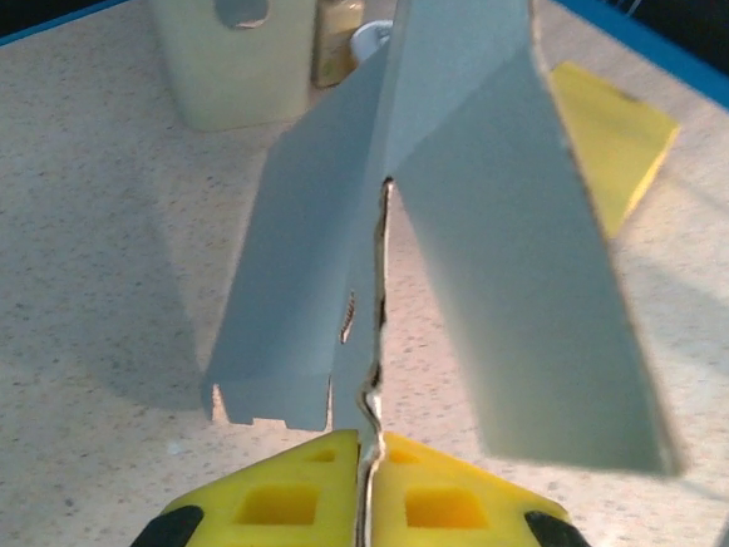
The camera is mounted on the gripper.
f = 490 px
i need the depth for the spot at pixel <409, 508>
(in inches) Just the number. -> 2.7
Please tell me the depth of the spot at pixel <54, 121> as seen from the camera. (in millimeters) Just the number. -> 422
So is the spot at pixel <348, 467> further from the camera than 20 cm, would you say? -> no
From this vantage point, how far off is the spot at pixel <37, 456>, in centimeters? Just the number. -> 29.1
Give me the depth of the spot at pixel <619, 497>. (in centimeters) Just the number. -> 32.4
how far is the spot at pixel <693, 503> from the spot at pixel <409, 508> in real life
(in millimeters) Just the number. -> 358
